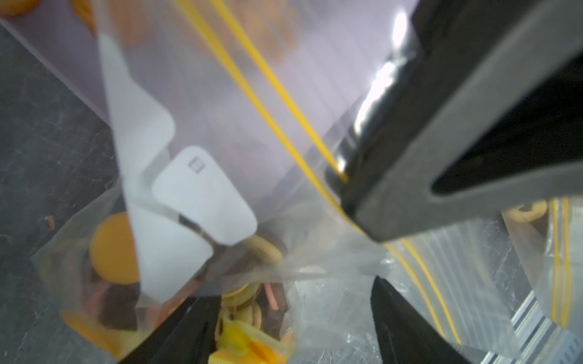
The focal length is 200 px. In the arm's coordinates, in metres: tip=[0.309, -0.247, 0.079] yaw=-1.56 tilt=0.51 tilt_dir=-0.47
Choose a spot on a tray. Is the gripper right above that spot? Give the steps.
Tray: pixel (56, 48)
Going straight down, the gripper lands at: (273, 244)
Error right in the image ≈ -0.129 m
Error up in the image ≈ 0.121 m
Image right, in the arm's axes = (cos(yaw), sin(yaw)) = (cos(-1.56), sin(-1.56)) = (0.011, -1.000)
Image up, in the arm's axes = (-sin(yaw), cos(yaw)) = (1.000, 0.011)
Move = error right × image right + error up × image up = -0.129 × (0.011, -1.000) + 0.121 × (1.000, 0.011) = (0.120, 0.130) m
Target = tip + move = (0.309, -0.247) + (0.120, 0.130) = (0.429, -0.117) m
Length of the move = √(0.120² + 0.130²) = 0.177 m
Lined up (within 0.02 m)? 0.177 ≥ 0.02, so no
